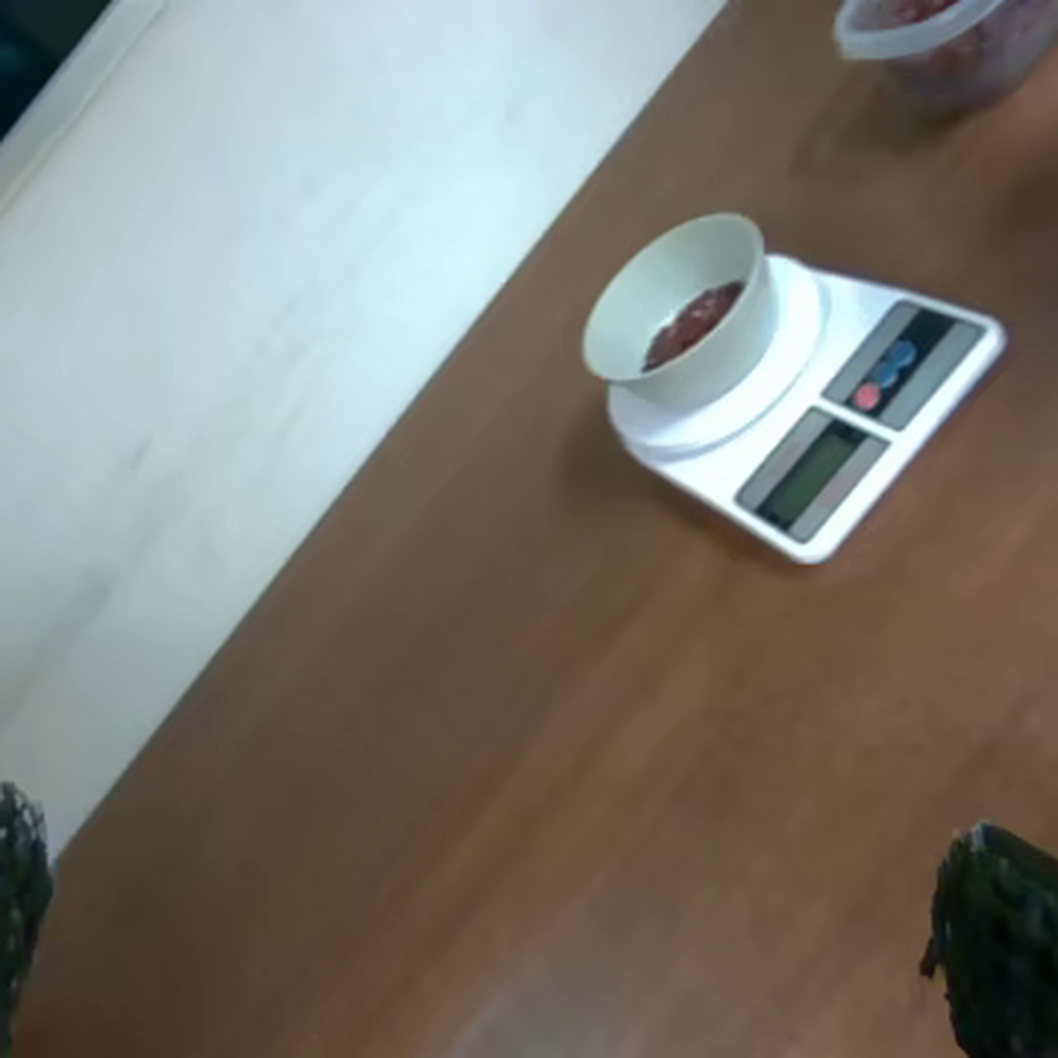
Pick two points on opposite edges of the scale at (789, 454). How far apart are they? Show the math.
Real size ~ 15.5 cm
Edge pixels: (698, 499), (878, 285)
Apparent size = sqrt((878 - 698)**2 + (499 - 285)**2) = 280 px
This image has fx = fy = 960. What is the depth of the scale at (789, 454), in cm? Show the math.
Depth = focal length * real size / apparent size = 960 * 15.5 / 280 = 53.1 cm
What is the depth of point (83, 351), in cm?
77.4
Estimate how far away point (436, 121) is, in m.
0.837
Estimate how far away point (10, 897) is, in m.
0.088
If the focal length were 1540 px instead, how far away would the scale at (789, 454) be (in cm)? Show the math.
Depth = focal length * real size / apparent size = 1540 * 15.5 / 280 = 85.2 cm
